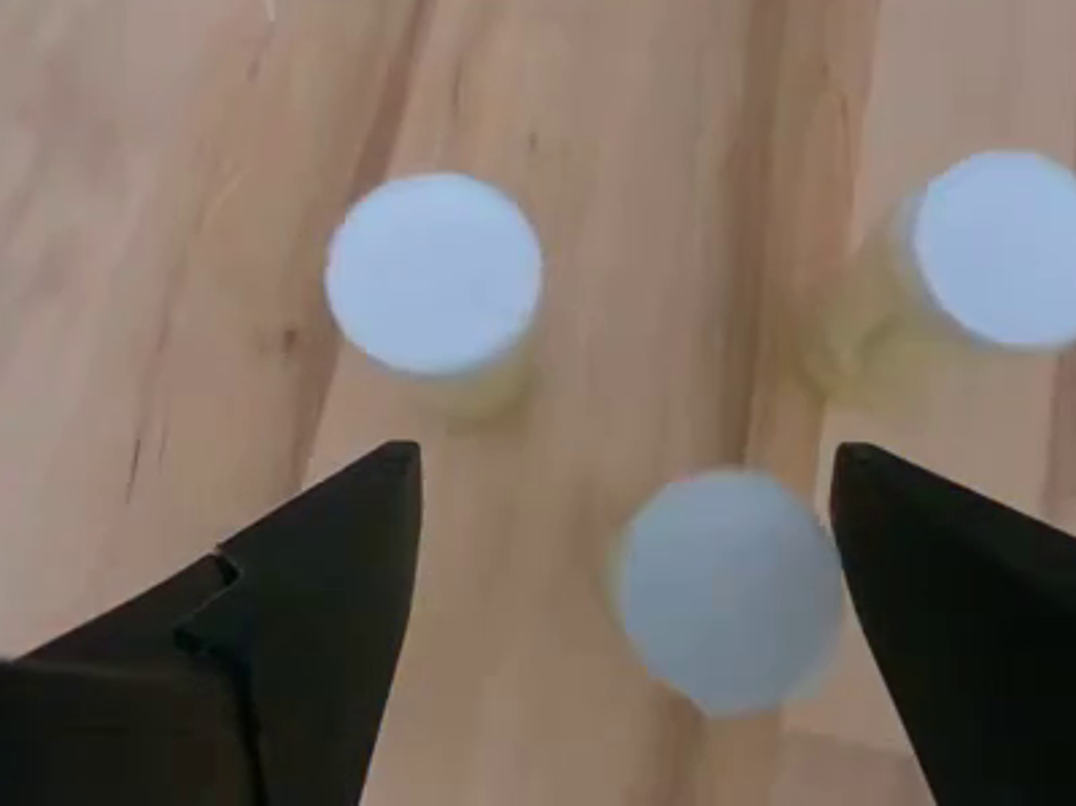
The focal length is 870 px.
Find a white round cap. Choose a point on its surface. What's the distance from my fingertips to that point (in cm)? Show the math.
Where the fingertips would meet: at (644, 476), depth: about 10.9 cm
White round cap: at (732, 572), depth: about 9.9 cm
Ahead = object depth - fingertip depth = 9.9 - 10.9 = -1.0 cm
Right of the fingertips: about 0.9 cm
Down from the fingertips: about 0.9 cm
Distance = sqrt(ahead^2 + right^2 + down^2) = sqrt((-1.0)^2 + 0.9^2 + 0.9^2) = 1.6 cm
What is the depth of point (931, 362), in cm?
12.4
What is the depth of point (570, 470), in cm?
16.2
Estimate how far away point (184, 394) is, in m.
0.164
